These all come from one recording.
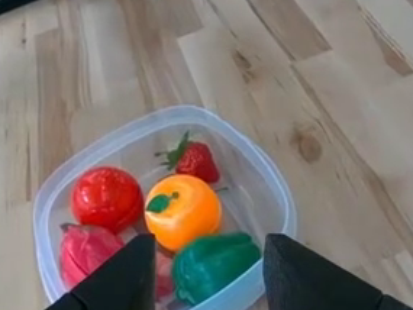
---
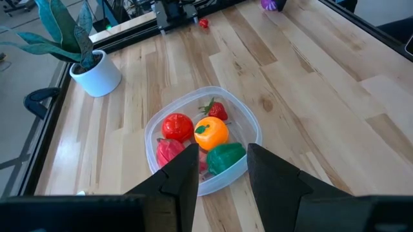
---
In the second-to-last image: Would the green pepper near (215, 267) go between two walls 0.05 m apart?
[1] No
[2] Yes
[2] Yes
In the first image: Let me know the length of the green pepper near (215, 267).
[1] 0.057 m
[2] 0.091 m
[1] 0.057 m
